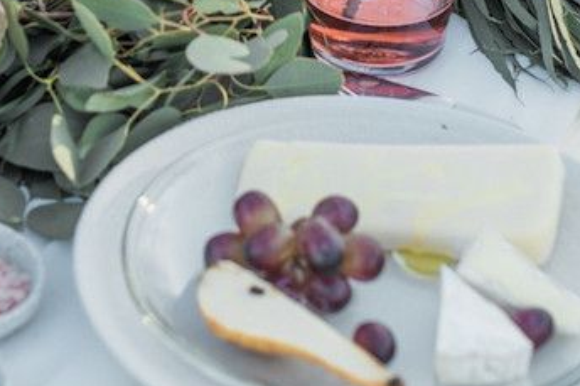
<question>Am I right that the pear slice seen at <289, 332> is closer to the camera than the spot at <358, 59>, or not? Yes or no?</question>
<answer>yes</answer>
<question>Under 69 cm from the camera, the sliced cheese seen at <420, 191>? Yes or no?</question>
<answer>no</answer>
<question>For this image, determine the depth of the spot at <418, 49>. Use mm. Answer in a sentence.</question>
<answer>Looking through the camera, the spot at <418, 49> is about 1486 mm away.</answer>
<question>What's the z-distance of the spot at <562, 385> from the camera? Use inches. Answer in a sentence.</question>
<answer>From where the picture was taken, the spot at <562, 385> is about 46.4 in away.</answer>
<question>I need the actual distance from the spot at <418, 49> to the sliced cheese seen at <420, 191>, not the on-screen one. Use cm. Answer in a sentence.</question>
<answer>The Euclidean distance from the spot at <418, 49> to the sliced cheese seen at <420, 191> measures 21.2 cm.</answer>
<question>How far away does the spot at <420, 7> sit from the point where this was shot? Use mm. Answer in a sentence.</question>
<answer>The estimated depth of the spot at <420, 7> from the camera is 1468 mm.</answer>
